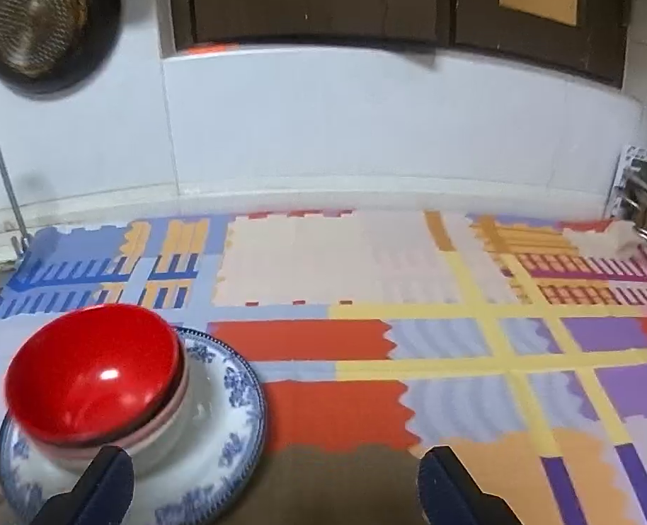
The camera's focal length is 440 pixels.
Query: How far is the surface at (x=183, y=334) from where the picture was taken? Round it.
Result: About 37 cm.
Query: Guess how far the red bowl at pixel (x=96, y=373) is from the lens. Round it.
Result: 29 cm, roughly.
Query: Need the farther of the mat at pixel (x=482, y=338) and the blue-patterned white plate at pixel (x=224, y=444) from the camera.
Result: That's the mat.
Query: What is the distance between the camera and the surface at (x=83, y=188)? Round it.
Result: I'd estimate 59 cm.
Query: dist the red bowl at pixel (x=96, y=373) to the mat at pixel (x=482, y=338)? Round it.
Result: 36 cm or so.
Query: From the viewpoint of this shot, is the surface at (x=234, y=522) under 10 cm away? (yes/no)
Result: No.
